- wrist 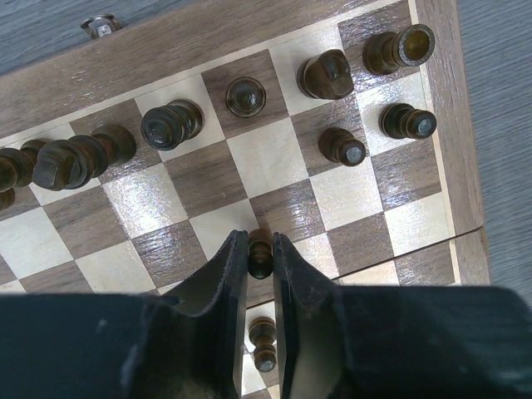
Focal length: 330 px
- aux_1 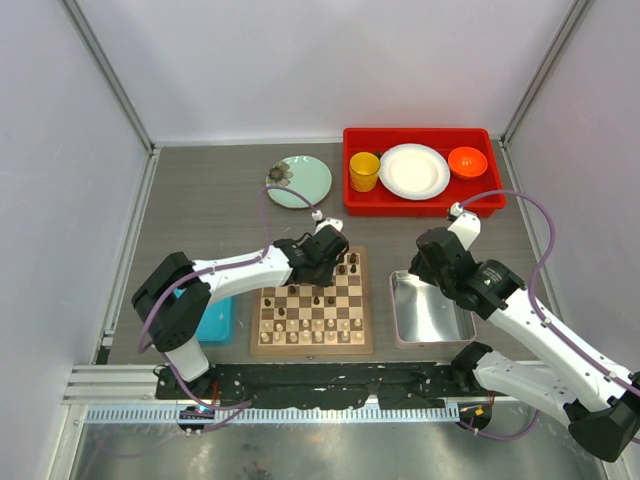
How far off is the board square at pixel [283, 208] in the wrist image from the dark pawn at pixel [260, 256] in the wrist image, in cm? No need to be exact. about 3 centimeters
